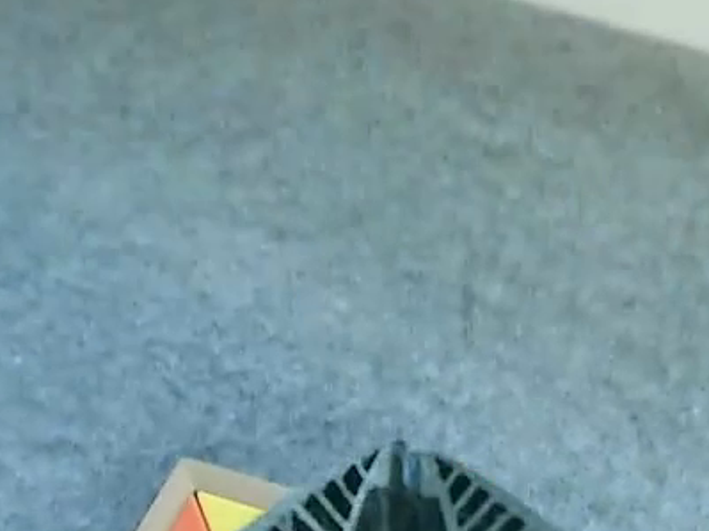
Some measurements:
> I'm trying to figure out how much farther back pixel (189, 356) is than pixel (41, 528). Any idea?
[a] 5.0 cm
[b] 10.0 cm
a
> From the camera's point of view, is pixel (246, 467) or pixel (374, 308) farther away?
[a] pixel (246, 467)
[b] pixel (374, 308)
b
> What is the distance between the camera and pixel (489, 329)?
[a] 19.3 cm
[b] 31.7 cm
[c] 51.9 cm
b
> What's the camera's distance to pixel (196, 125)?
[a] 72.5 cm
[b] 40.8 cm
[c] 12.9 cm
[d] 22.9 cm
b
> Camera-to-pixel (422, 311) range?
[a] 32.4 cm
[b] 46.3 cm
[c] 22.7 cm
a
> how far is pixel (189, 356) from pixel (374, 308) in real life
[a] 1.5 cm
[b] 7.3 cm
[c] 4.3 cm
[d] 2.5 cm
b
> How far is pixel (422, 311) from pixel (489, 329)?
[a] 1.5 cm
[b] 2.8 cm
b
